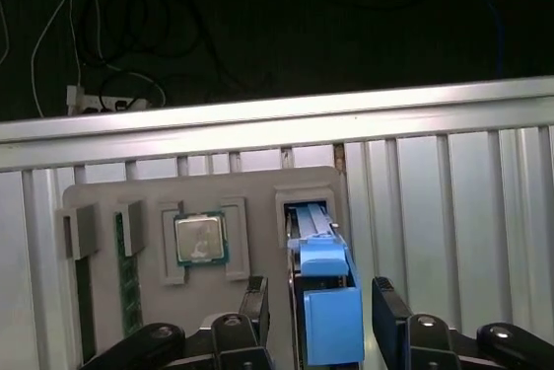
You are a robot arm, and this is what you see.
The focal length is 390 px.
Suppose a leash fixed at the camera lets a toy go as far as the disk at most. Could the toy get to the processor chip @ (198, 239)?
no

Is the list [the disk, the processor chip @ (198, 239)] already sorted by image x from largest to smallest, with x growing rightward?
yes

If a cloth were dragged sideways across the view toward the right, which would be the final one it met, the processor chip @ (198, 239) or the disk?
the disk

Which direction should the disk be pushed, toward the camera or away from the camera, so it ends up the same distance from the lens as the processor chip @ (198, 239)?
away from the camera

